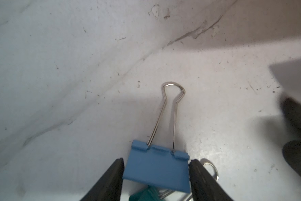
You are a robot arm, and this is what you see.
The teal binder clip seen at column 146, row 196 is positioned to the gripper's left.
Compared with the fingertips, the blue metal binder clip seen at column 157, row 171 sits off to the side by 0.1cm left.
